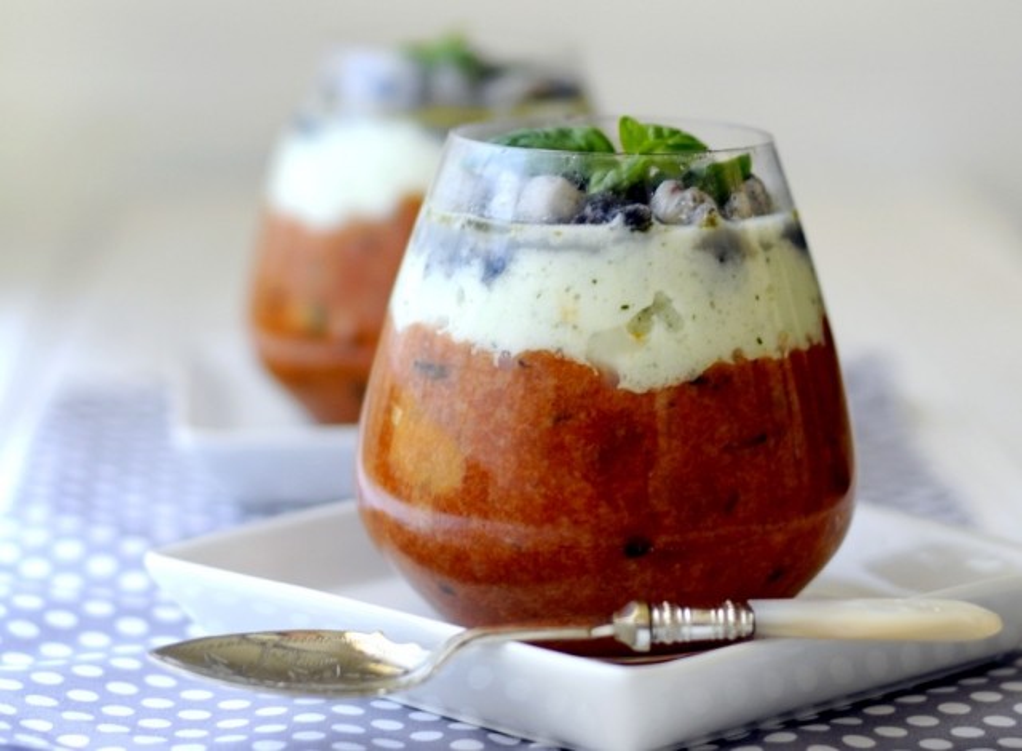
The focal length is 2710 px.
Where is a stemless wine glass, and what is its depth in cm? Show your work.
Location: (607, 377)
Opposite edges: (559, 617), (660, 123)
Span in pixels = sqrt((660 - 559)^2 + (617 - 123)^2) = 504 px
True span ≈ 9.5 cm
Distance = focal length * true span / span in pixels = 2710 * 9.5 / 504 = 51.1 cm
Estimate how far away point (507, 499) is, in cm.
51.0
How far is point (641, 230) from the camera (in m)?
0.504
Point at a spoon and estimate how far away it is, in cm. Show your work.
Location: (625, 625)
Opposite edges: (165, 663), (989, 612)
Span in pixels = sqrt((989 - 165)^2 + (663 - 612)^2) = 826 px
True span ≈ 15.0 cm
Distance = focal length * true span / span in pixels = 2710 * 15.0 / 826 = 49.2 cm
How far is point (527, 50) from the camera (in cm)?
78.9
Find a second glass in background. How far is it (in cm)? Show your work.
Location: (368, 200)
Opposite edges: (272, 373), (460, 40)
Span in pixels = sqrt((460 - 272)^2 + (373 - 40)^2) = 382 px
True span ≈ 10.5 cm
Distance = focal length * true span / span in pixels = 2710 * 10.5 / 382 = 74.5 cm
